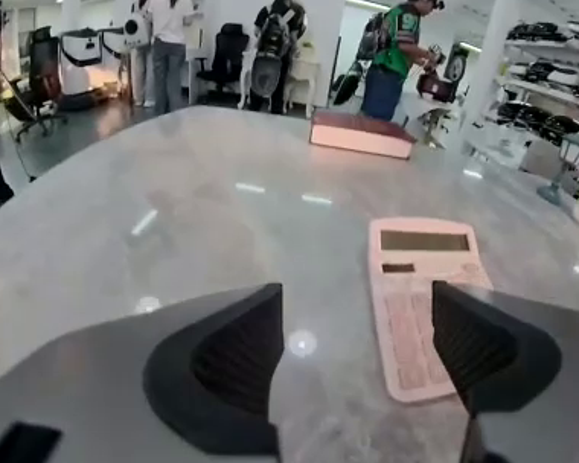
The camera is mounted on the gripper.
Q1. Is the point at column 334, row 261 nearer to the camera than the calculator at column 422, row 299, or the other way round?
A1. The calculator at column 422, row 299.

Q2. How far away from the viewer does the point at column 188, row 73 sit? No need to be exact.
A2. 283 centimetres.

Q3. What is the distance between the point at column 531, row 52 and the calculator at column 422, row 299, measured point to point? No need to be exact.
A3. 284 centimetres.

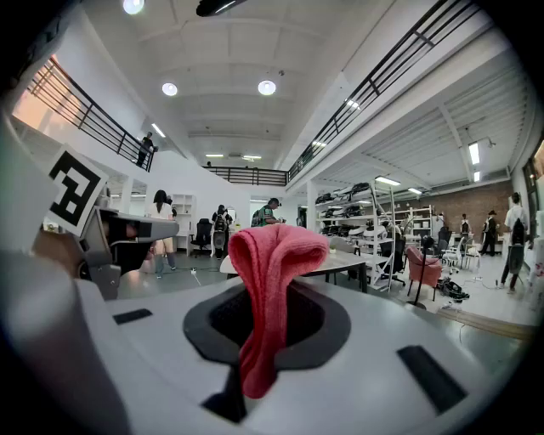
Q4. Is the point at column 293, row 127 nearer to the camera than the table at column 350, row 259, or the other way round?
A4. The table at column 350, row 259.

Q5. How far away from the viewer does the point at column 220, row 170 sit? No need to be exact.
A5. 556 centimetres.

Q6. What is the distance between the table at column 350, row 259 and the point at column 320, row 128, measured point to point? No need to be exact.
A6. 528 centimetres.

